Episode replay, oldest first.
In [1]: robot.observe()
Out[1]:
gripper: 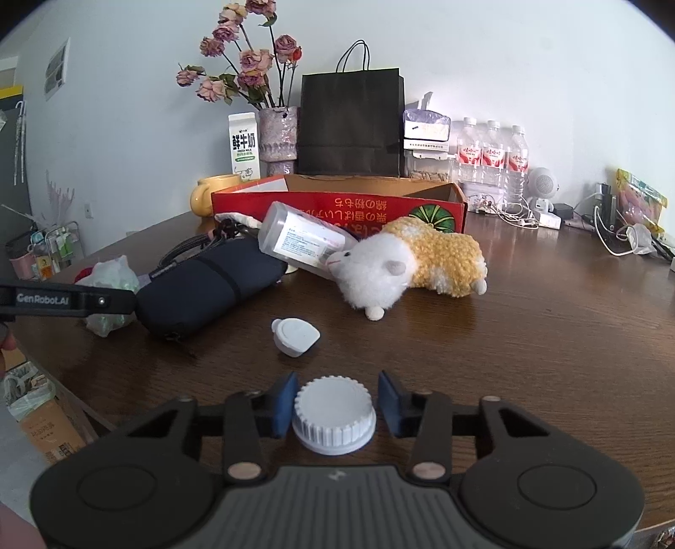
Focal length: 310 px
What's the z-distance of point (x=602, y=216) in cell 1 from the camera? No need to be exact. 57 centimeters
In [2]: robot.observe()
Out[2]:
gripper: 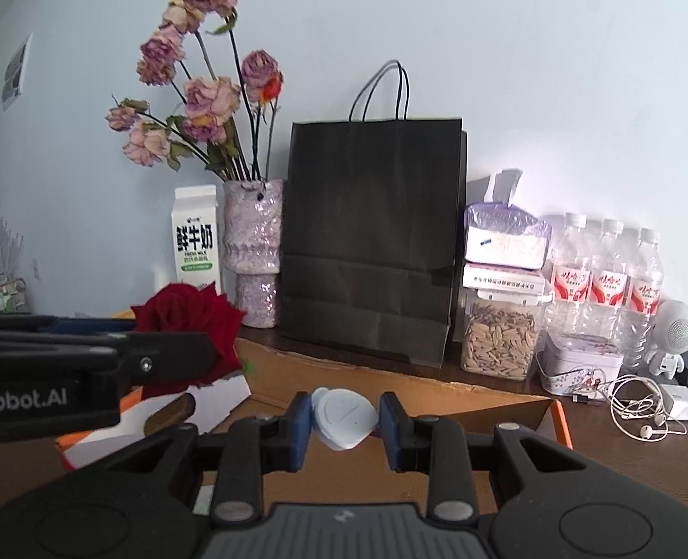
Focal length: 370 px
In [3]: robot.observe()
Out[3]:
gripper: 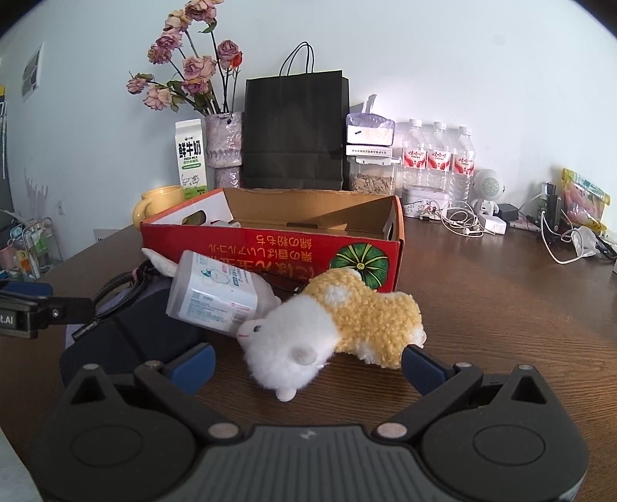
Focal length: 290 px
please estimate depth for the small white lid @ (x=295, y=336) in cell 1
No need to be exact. 20 centimeters
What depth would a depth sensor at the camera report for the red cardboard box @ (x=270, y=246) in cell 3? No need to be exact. 30 centimeters
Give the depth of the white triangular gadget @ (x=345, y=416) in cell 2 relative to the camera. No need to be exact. 13 centimeters
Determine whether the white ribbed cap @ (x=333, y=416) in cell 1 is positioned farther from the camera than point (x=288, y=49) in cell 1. No
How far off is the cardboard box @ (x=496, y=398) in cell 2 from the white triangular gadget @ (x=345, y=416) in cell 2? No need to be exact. 21 centimeters
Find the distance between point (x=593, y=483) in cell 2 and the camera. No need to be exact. 5 centimeters
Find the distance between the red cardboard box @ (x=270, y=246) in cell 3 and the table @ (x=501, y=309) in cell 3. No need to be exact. 28 centimeters
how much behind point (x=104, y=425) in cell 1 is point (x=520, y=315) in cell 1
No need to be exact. 10 centimeters
